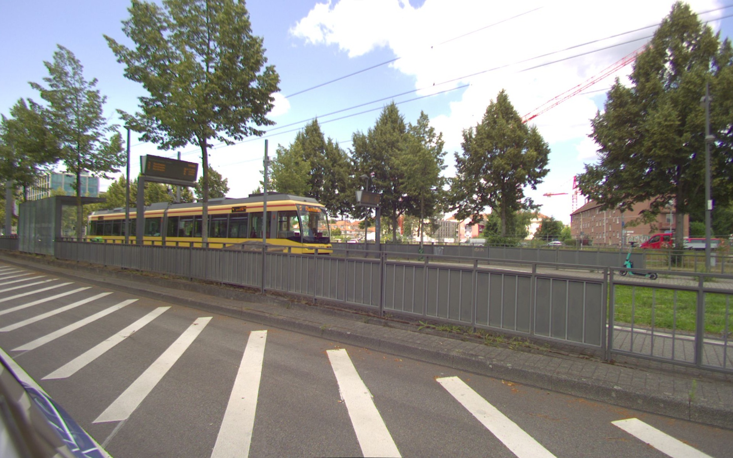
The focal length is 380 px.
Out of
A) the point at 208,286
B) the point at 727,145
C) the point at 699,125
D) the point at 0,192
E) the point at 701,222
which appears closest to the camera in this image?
the point at 208,286

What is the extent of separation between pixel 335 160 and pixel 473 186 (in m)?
16.0

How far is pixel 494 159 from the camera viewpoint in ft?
90.2

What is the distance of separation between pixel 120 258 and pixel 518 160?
2416 centimetres

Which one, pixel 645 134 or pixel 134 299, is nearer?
pixel 134 299

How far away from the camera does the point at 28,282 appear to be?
483 inches

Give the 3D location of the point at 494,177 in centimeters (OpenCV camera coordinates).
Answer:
(940, -346, 2686)

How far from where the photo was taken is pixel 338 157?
40782 millimetres

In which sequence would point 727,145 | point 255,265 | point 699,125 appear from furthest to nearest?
point 727,145
point 699,125
point 255,265

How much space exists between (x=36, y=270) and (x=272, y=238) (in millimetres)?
9387

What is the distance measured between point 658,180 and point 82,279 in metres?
29.1

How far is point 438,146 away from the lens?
60.6 feet

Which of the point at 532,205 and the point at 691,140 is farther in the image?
the point at 532,205

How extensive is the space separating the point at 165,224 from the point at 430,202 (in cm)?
2147

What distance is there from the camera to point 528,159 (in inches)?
989

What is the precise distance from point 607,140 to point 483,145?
7.36 m

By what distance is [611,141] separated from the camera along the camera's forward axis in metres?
23.0

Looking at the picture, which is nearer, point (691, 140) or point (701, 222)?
point (691, 140)

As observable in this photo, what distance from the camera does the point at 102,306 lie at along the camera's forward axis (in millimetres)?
8008

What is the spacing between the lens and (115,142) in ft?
52.1

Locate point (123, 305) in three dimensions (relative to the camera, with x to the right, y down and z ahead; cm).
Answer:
(-497, 159, 798)

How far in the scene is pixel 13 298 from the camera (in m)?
9.15

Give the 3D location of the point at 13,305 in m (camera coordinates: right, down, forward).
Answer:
(-7.44, 1.62, 8.16)
